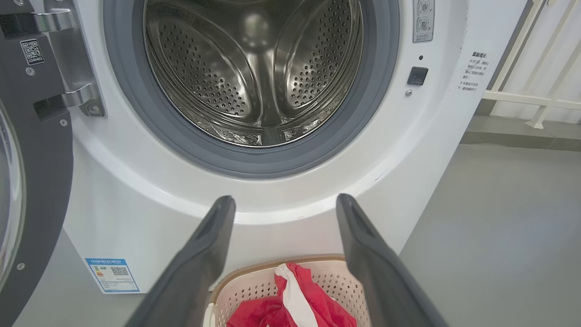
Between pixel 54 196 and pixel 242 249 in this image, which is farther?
pixel 242 249

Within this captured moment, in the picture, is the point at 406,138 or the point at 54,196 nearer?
the point at 54,196

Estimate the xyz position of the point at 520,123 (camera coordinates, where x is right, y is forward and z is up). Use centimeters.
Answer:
(131.4, 146.2, 22.7)

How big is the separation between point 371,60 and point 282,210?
0.262 meters

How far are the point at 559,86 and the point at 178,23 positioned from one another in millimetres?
1813

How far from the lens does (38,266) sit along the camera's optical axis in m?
0.261

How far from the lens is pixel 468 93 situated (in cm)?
35.0

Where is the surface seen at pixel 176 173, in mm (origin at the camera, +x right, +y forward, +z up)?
(-169, 384, -16)

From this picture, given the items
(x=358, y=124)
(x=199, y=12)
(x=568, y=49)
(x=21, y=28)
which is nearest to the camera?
(x=21, y=28)

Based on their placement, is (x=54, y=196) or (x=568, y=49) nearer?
(x=54, y=196)

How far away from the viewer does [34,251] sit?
0.835 ft

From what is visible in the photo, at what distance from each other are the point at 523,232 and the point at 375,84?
2.865ft

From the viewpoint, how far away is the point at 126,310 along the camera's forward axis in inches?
19.54

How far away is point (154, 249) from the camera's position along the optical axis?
17.22 inches

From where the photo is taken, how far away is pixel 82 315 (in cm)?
47.8

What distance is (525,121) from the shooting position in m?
1.483

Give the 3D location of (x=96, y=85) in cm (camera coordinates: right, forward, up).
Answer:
(-23.1, 30.5, 9.3)

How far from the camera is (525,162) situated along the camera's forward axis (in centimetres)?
126.9

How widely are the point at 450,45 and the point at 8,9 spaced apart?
45.0 centimetres

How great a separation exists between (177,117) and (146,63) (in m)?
0.077

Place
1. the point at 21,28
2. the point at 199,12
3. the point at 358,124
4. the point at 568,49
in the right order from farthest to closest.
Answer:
the point at 568,49, the point at 199,12, the point at 358,124, the point at 21,28

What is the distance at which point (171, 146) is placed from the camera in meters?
0.360

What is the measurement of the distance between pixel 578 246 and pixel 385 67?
1.008 metres
